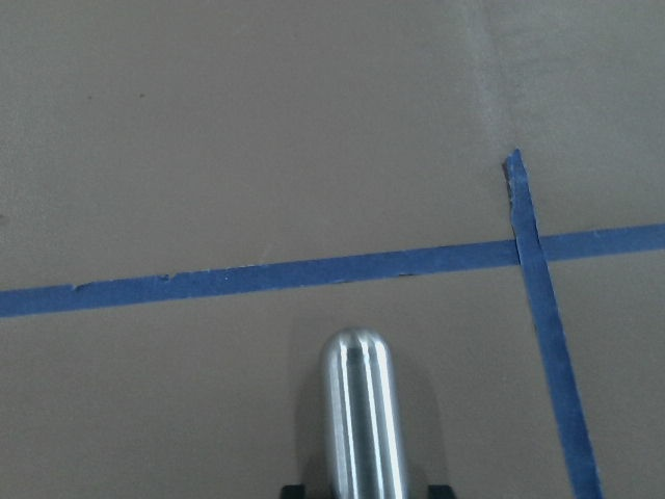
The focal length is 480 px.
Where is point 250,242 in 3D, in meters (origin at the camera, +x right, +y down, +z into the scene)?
(-0.031, -0.004, 0.181)

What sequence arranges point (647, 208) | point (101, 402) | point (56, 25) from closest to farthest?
point (101, 402) → point (647, 208) → point (56, 25)

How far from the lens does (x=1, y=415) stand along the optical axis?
163mm

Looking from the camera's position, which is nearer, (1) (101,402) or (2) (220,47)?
(1) (101,402)

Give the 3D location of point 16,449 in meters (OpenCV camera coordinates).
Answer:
(-0.106, 0.066, 0.160)

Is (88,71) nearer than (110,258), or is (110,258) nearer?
(110,258)

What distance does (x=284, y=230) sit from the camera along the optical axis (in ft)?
0.600

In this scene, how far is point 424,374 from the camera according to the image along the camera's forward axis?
0.168 metres

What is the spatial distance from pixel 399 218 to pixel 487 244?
3.4 centimetres

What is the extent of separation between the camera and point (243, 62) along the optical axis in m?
0.204

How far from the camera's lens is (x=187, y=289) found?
0.176 meters

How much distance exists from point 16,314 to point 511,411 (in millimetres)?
178

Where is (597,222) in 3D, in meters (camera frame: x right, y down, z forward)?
(0.101, -0.011, 0.184)

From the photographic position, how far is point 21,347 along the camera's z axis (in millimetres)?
170

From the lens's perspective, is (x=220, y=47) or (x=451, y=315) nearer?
(x=451, y=315)

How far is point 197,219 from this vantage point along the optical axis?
0.603 feet

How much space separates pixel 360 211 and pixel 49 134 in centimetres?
12.9

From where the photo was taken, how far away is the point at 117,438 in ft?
0.530

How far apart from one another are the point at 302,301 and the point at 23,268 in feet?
0.342

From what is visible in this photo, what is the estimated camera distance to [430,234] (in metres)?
0.183

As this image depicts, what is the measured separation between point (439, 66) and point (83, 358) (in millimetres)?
179

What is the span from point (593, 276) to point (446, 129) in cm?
7.9

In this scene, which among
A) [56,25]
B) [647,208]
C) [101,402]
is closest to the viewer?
[101,402]
